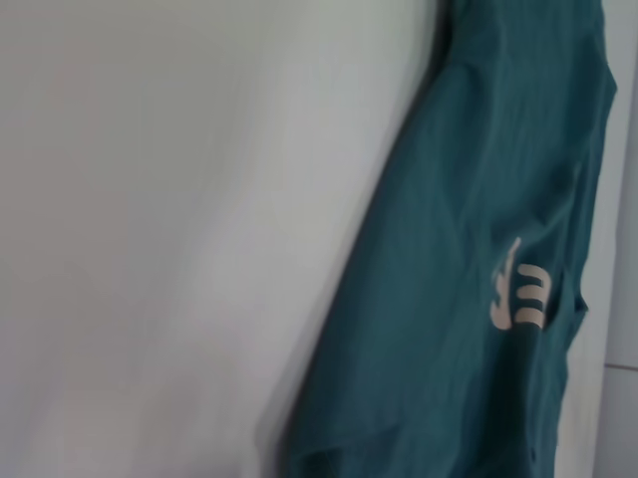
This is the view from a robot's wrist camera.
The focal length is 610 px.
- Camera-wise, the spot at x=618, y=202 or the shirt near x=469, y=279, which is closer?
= shirt near x=469, y=279
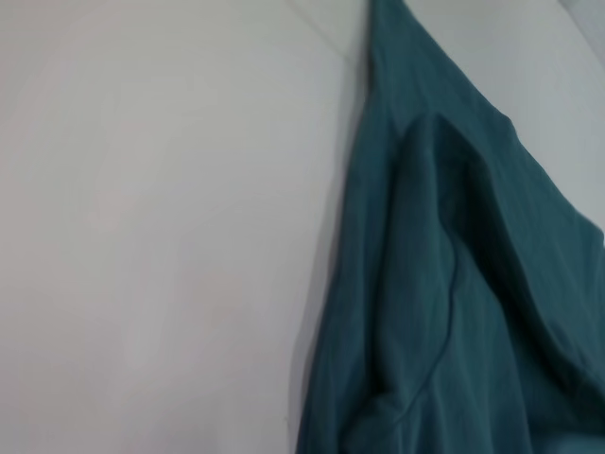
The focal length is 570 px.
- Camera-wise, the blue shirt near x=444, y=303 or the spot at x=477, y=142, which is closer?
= blue shirt near x=444, y=303
